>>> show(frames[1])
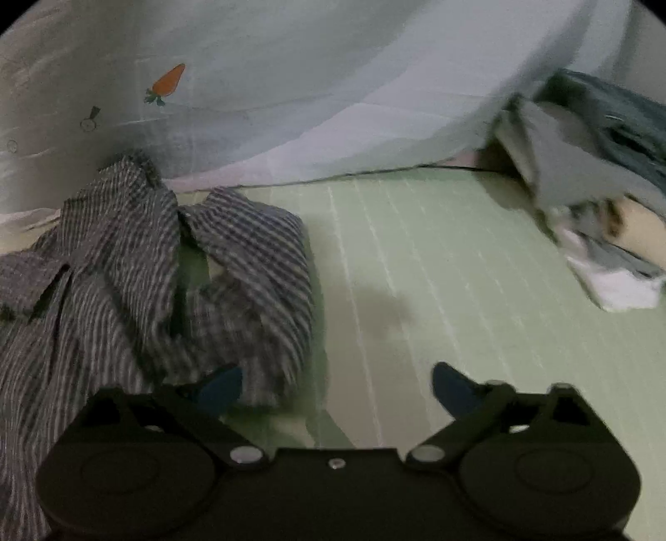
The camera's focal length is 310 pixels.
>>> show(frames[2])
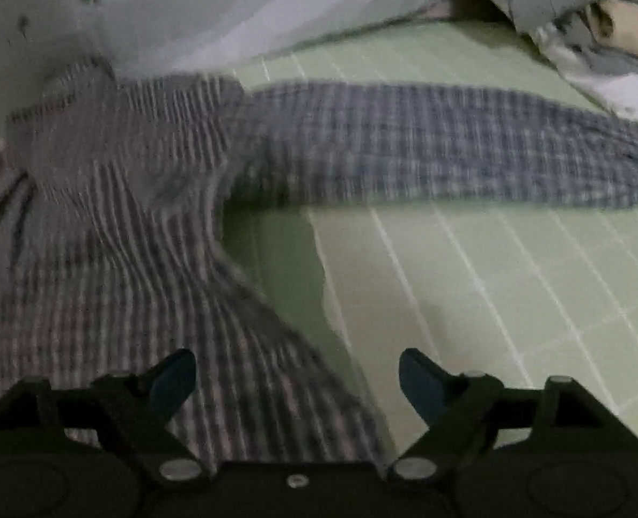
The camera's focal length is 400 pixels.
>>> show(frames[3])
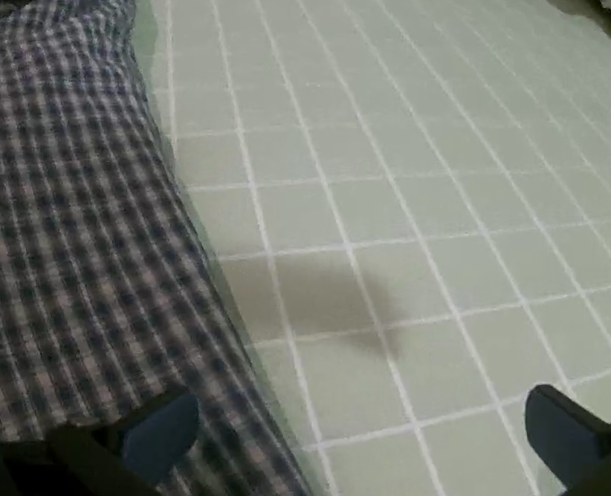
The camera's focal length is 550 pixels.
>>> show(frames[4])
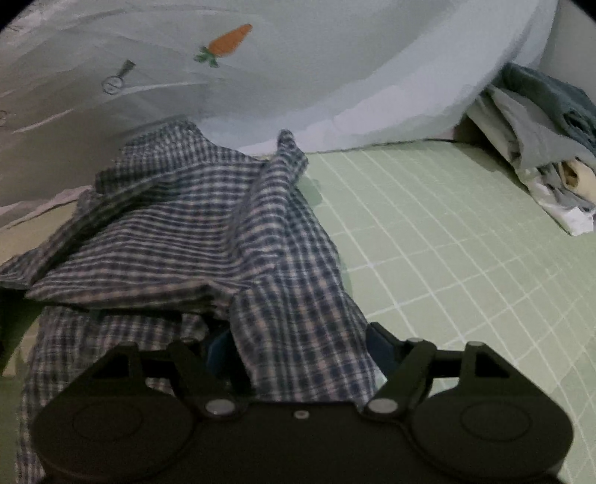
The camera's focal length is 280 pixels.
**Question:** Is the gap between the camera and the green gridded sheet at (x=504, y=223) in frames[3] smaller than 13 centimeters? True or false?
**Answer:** False.

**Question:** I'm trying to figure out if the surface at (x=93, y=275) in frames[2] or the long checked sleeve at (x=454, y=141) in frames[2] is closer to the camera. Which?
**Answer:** The surface at (x=93, y=275) in frames[2].

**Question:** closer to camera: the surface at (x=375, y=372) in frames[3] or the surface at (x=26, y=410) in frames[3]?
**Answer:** The surface at (x=26, y=410) in frames[3].

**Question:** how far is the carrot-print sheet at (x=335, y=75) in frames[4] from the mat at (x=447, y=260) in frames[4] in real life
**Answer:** 28.5 centimeters.

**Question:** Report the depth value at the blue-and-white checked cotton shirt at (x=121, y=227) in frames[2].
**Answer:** 24.3 centimeters.

